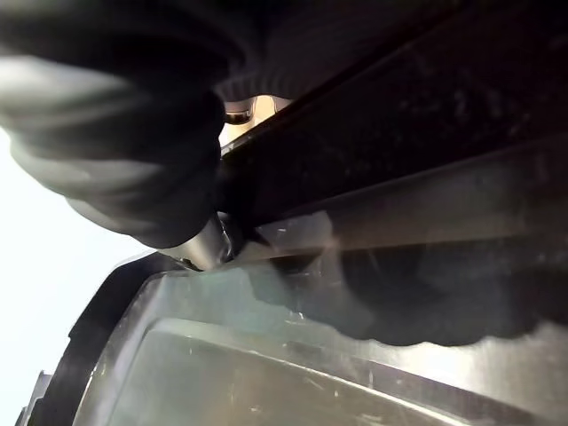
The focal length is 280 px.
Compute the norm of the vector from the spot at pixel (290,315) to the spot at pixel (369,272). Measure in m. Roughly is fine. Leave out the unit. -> 0.03
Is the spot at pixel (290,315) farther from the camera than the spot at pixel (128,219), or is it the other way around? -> spot at pixel (290,315)
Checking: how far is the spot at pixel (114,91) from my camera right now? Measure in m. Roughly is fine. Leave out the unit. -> 0.04
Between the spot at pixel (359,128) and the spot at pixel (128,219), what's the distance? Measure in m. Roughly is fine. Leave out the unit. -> 0.07
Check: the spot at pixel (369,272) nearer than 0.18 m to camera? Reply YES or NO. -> YES.
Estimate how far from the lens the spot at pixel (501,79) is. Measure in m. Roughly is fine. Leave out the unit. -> 0.06
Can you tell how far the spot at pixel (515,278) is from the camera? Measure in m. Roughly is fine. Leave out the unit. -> 0.06
